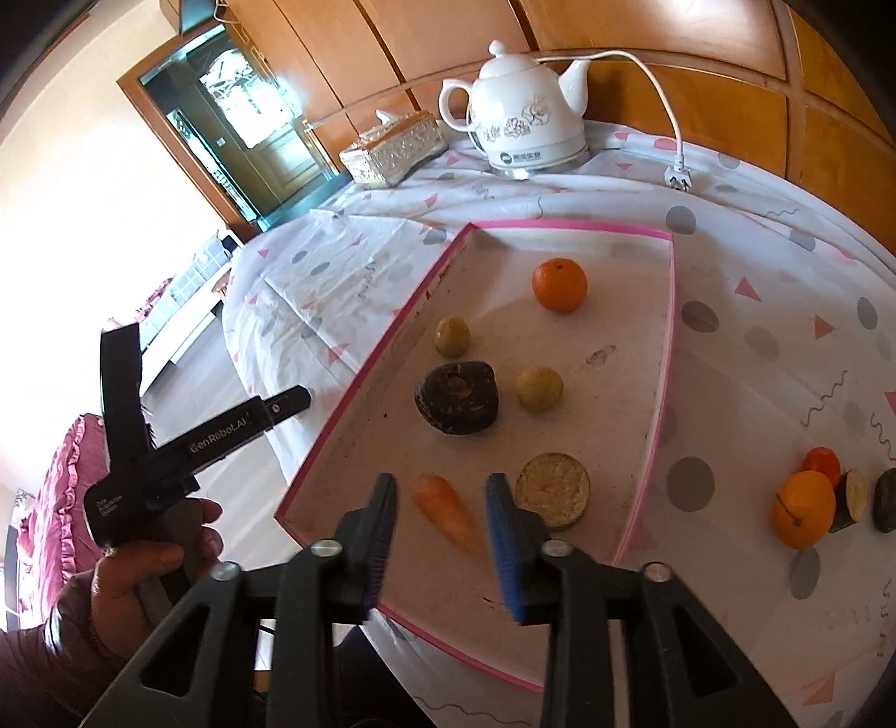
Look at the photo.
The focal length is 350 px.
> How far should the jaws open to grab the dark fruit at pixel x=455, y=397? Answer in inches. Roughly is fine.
2 inches
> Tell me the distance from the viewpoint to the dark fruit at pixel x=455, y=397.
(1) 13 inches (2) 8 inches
(2) 8 inches
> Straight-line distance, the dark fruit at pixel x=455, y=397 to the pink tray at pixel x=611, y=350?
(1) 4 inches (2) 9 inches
(1) 4 inches
